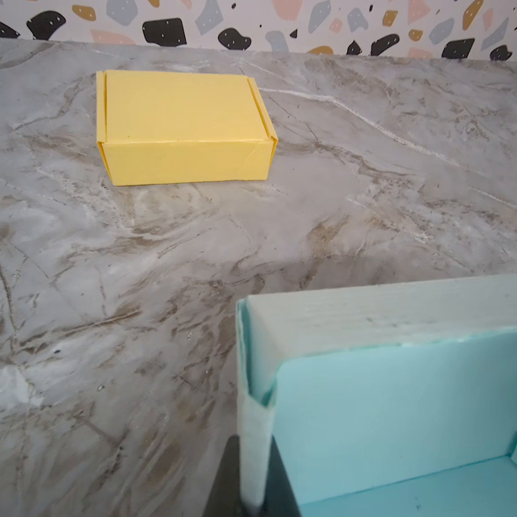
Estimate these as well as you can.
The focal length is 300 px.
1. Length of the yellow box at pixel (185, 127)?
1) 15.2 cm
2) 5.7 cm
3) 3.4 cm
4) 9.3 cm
1)
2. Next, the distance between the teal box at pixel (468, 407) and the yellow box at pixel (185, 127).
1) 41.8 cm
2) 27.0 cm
2)
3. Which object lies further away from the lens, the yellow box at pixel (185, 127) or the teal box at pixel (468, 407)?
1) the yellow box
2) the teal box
1)
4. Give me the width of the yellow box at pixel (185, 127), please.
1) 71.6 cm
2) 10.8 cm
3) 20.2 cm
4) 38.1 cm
2)
